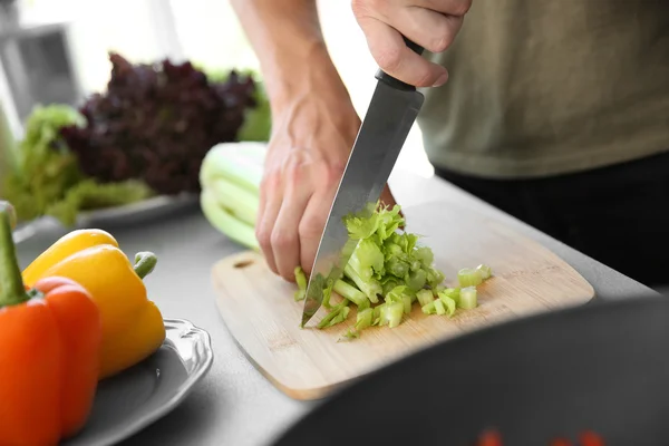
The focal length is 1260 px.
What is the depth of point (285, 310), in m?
0.981
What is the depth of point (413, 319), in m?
0.932
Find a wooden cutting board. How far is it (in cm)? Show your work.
Location: (384, 345)
Edge pixels: (236, 338), (571, 268)
Span in the image = √((571 - 236)² + (338 - 268)²) = 342 px
True span ≈ 26.0 cm
Depth = focal length · true span / span in the image = 1260 · 26.0 / 342 = 95.8 cm
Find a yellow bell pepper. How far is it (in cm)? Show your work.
Location: (108, 293)
Edge pixels: (67, 234), (151, 354)
Span in the image = √((151 - 67)² + (354 - 234)²) = 146 px
True span ≈ 9.8 cm
Depth = focal length · true span / span in the image = 1260 · 9.8 / 146 = 84.6 cm
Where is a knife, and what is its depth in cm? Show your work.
Location: (364, 178)
Edge pixels: (301, 326), (417, 45)
Span in the image = √((417 - 301)² + (326 - 45)²) = 304 px
True span ≈ 23.1 cm
Depth = focal length · true span / span in the image = 1260 · 23.1 / 304 = 95.7 cm
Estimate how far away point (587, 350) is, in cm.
58.0
